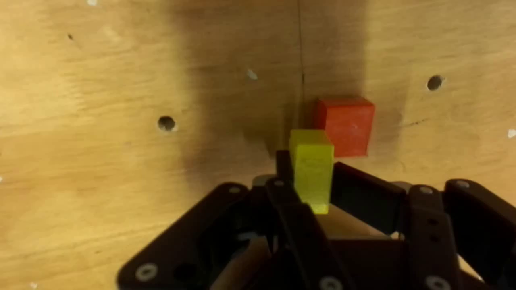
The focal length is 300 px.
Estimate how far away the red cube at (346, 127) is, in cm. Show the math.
True size ≈ 3.2 cm
Opposite edges: (313, 123), (371, 130)
Size in pixels = √((371 - 313)² + (130 - 123)²) = 58 px
Distance from the camera = focal length · true size / size in pixels = 300 · 3.2 / 58 = 16.6 cm
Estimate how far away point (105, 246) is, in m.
0.20
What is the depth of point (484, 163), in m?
0.21
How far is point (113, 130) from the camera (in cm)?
16.5
